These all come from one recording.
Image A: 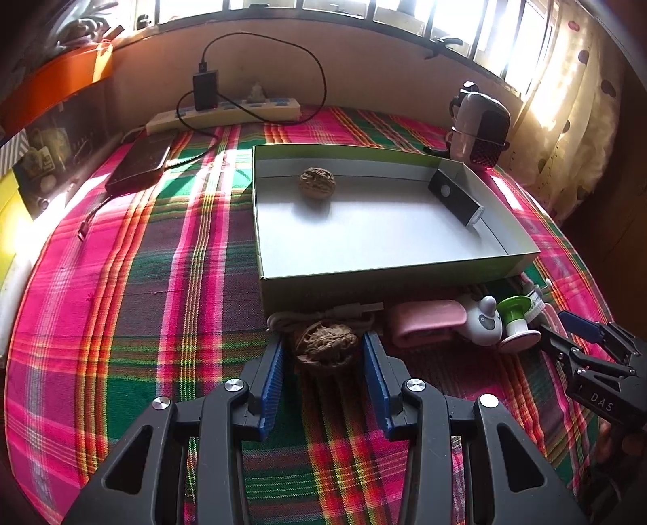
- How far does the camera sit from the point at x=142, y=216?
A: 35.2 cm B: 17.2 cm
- B
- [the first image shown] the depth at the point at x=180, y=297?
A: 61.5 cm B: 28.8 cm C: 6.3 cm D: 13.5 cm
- D
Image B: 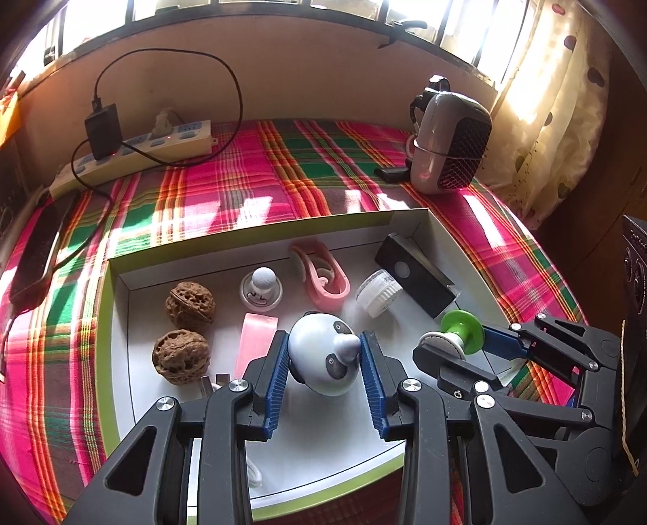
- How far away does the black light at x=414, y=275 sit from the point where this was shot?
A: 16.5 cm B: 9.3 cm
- A
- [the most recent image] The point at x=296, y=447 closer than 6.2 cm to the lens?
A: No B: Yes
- A
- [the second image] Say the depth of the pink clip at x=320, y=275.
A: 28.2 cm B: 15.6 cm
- B
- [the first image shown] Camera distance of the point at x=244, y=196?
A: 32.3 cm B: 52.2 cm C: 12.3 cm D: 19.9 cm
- D
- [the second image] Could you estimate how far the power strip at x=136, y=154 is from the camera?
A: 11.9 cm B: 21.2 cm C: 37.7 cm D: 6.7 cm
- B
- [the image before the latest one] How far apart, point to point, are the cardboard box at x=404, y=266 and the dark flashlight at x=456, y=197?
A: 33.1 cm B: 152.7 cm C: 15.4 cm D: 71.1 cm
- C
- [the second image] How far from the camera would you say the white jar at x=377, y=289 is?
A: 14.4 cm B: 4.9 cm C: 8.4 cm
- A
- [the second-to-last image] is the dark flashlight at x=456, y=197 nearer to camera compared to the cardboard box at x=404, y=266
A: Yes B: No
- B
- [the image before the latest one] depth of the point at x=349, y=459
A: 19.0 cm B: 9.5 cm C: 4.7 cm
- B
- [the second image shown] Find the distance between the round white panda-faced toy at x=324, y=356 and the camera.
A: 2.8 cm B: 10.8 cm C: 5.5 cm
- B
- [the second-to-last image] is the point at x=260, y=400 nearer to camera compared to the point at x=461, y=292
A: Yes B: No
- A
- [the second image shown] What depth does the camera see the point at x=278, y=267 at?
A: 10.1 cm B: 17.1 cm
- B
